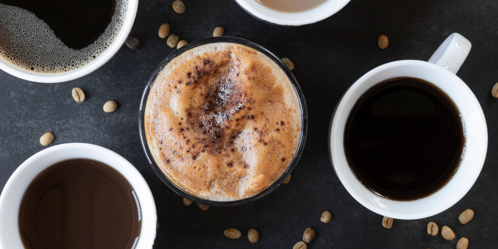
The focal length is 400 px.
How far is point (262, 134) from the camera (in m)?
0.208
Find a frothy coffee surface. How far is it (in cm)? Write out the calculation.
Position in the image: (222, 122)
Endpoints: (190, 50), (255, 193)
Size in pixels = √((255 − 190)² + (193 − 50)²) = 157 px
True size ≈ 8.3 cm
Depth = focal length × true size / size in pixels = 400 × 8.3 / 157 = 21.1 cm
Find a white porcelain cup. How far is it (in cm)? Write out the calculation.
Position in the image: (466, 107)
Endpoints: (380, 214), (461, 36)
Size in pixels = √((461 − 380)² + (214 − 36)²) = 196 px
True size ≈ 10.5 cm
Depth = focal length × true size / size in pixels = 400 × 10.5 / 196 = 21.4 cm
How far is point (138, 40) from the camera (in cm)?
24.6
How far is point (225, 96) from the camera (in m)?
0.209
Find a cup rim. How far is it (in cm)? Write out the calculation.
Position in the image: (156, 166)
Endpoints: (176, 192), (268, 50)
Size in pixels = √((268 − 176)² + (192 − 50)²) = 169 px
True size ≈ 9.2 cm
Depth = focal length × true size / size in pixels = 400 × 9.2 / 169 = 21.8 cm
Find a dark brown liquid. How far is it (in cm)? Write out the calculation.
Position in the image: (404, 138)
Endpoints: (394, 198), (414, 79)
Size in pixels = √((414 − 394)² + (198 − 79)²) = 121 px
True size ≈ 7.0 cm
Depth = focal length × true size / size in pixels = 400 × 7.0 / 121 = 23.1 cm
